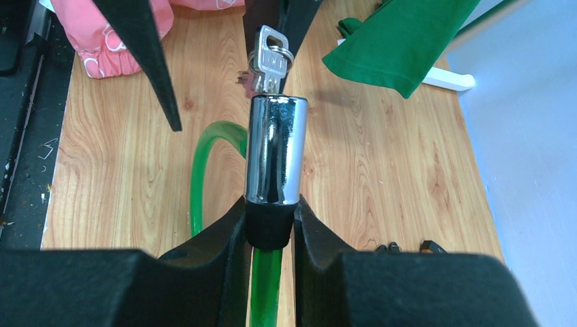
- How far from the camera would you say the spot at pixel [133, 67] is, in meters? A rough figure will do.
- Roughly 0.30 meters.
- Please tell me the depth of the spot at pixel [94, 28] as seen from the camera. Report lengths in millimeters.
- Roughly 262 millimeters.
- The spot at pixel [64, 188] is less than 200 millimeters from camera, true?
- Nope.
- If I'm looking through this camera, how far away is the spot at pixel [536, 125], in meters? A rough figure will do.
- Roughly 0.53 meters.
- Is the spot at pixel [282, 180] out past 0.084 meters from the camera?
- Yep.
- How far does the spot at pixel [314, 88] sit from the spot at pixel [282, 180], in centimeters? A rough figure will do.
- Roughly 36 centimeters.
